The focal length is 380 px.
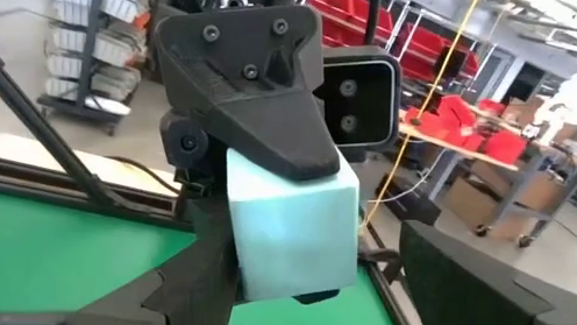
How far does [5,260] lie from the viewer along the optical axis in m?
0.449

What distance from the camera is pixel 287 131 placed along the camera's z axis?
102 mm

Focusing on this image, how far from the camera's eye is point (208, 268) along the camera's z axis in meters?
0.074

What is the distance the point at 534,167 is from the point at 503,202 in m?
0.379

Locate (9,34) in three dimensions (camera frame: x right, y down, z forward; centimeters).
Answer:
(-242.4, -111.2, 323.1)

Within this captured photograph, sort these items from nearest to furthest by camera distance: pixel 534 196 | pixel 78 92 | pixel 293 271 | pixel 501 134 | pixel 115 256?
pixel 293 271 → pixel 115 256 → pixel 78 92 → pixel 501 134 → pixel 534 196

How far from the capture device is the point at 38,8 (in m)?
3.940

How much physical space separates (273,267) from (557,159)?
141.75 inches

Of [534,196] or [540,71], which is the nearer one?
[534,196]

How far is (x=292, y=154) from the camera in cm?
9.5

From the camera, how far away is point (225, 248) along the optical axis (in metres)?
0.086

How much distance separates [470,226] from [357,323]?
125.15 inches

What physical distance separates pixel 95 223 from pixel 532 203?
3.568 m

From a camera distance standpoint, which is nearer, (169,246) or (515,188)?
(169,246)

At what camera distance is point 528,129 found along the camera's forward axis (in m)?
2.923

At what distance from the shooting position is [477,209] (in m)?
3.350

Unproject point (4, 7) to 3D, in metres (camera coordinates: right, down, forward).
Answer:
(-2.736, -1.486, 3.577)

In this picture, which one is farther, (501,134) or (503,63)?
(503,63)

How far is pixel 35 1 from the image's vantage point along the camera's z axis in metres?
4.082

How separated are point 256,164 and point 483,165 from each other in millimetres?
3791

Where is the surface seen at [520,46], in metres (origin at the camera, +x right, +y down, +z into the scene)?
(2.892, -1.449, 4.729)

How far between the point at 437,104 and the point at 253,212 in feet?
9.287

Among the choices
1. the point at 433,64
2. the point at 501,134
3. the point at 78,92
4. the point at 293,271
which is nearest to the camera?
the point at 293,271
